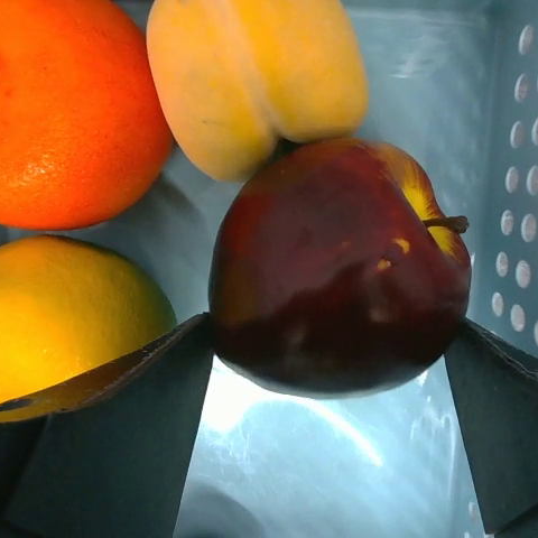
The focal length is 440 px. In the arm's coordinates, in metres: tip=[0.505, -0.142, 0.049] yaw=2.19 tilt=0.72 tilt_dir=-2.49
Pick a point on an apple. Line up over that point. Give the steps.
Apple: pixel (339, 291)
Where the gripper would land: (327, 319)
Error right in the image: about 0.004 m
Error up in the image: about 0.019 m
Image right, in the arm's axes = (cos(yaw), sin(yaw)) = (cos(2.19), sin(2.19)) = (-0.580, 0.814)
Image up, in the arm's axes = (-sin(yaw), cos(yaw)) = (-0.814, -0.580)
Move = error right * image right + error up * image up = 0.004 * (-0.580, 0.814) + 0.019 * (-0.814, -0.580) = (-0.018, -0.008) m
New position = tip + move = (0.505, -0.142) + (-0.018, -0.008) = (0.487, -0.150) m
Length of the move = sqrt((-0.018)^2 + (-0.008)^2) = 0.01970 m
Lined up before moving (within 0.02 m)? 0.01970 < 0.02, so yes
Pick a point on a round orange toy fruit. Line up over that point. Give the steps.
Round orange toy fruit: pixel (75, 139)
Where the gripper would land: (327, 319)
Error right in the image: about -0.071 m
Error up in the image: about 0.058 m
Image right, in the arm's axes = (cos(yaw), sin(yaw)) = (cos(2.19), sin(2.19)) = (-0.580, 0.814)
Image up, in the arm's axes = (-sin(yaw), cos(yaw)) = (-0.814, -0.580)
Move = error right * image right + error up * image up = -0.071 * (-0.580, 0.814) + 0.058 * (-0.814, -0.580) = (-0.006, -0.091) m
New position = tip + move = (0.505, -0.142) + (-0.006, -0.091) = (0.499, -0.233) m
Length of the move = sqrt((-0.006)^2 + (-0.091)^2) = 0.091 m
Lined up before moving (within 0.02 m)? 0.091 >= 0.02, so no
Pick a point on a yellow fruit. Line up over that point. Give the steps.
Yellow fruit: pixel (249, 72)
Where the gripper would land: (327, 319)
Error right in the image: about -0.019 m
Error up in the image: about 0.073 m
Image right, in the arm's axes = (cos(yaw), sin(yaw)) = (cos(2.19), sin(2.19)) = (-0.580, 0.814)
Image up, in the arm's axes = (-sin(yaw), cos(yaw)) = (-0.814, -0.580)
Move = error right * image right + error up * image up = -0.019 * (-0.580, 0.814) + 0.073 * (-0.814, -0.580) = (-0.048, -0.058) m
New position = tip + move = (0.505, -0.142) + (-0.048, -0.058) = (0.457, -0.200) m
Length of the move = sqrt((-0.048)^2 + (-0.058)^2) = 0.075 m
Lined up before moving (within 0.02 m)? 0.075 >= 0.02, so no
